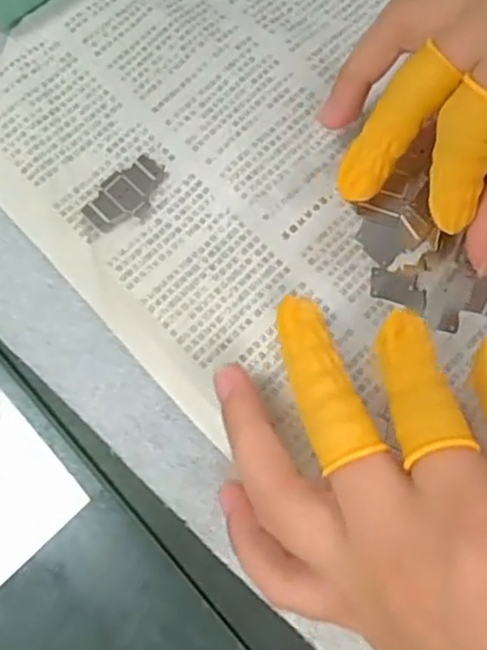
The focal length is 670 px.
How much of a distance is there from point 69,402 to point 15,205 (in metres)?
0.082

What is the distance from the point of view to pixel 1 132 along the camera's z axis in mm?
272

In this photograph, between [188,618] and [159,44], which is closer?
[188,618]

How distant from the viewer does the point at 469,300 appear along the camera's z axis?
255 millimetres

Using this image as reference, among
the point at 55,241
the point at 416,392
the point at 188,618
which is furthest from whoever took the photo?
the point at 55,241

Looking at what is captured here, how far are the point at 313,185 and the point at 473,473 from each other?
13.2 centimetres

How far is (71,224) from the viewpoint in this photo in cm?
26.7

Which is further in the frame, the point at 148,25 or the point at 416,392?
the point at 148,25

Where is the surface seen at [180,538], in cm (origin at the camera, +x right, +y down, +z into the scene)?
(-2.2, 7.3, 24.7)

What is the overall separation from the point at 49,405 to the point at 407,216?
15.4 centimetres

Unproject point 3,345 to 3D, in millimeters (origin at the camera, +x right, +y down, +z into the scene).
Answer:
(-91, 7, 258)

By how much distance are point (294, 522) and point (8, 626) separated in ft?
0.356

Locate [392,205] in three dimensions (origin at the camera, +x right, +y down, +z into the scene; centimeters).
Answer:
(5.8, -4.7, 25.9)

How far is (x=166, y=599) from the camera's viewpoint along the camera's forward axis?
241 millimetres

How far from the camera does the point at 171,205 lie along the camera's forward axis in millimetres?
267

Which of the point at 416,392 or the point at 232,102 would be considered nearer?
the point at 416,392

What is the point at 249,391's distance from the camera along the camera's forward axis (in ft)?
0.708

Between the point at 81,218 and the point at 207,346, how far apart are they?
73mm

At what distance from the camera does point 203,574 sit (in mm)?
243

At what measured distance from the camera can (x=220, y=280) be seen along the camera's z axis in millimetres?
260

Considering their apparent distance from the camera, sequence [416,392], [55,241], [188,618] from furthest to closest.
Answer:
[55,241] > [188,618] > [416,392]

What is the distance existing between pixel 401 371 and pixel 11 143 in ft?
0.595

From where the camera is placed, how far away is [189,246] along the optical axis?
0.865ft
